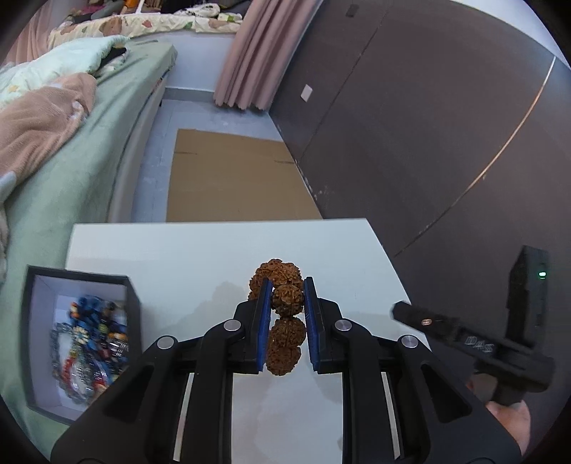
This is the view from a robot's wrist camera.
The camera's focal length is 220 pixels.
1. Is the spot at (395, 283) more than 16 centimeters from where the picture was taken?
yes
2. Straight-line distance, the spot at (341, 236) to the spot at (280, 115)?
about 137.3 centimeters
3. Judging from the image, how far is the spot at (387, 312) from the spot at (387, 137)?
about 67.3 centimeters
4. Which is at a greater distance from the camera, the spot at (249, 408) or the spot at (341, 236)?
the spot at (341, 236)
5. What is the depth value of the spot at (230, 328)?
about 7.7 centimeters
